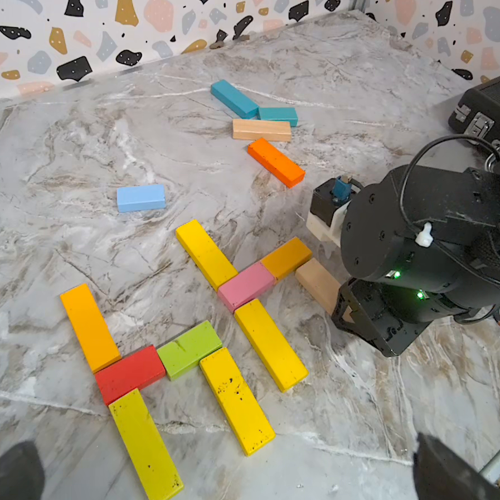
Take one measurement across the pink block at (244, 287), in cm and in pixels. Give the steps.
Real size ≈ 6.3 cm
Opposite edges: (222, 302), (269, 271)
Size in the image = √((269 - 222)² + (302 - 271)²) = 56 px
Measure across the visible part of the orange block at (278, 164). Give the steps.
Real size ≈ 9.0 cm
Opposite edges: (252, 142), (299, 182)
Size in the image = √((299 - 252)² + (182 - 142)²) = 62 px
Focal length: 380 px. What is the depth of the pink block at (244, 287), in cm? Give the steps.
Distance = focal length · real size / size in the image = 380 · 6.3 / 56 = 42.8 cm
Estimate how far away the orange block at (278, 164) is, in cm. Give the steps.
Distance = focal length · real size / size in the image = 380 · 9.0 / 62 = 55.2 cm
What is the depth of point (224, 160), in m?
0.540
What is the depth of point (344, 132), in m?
0.595
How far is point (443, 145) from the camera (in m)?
0.593
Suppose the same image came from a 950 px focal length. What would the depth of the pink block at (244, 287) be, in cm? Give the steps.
Distance = focal length · real size / size in the image = 950 · 6.3 / 56 = 106.9 cm
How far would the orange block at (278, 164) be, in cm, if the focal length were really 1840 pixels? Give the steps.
Distance = focal length · real size / size in the image = 1840 · 9.0 / 62 = 267.1 cm
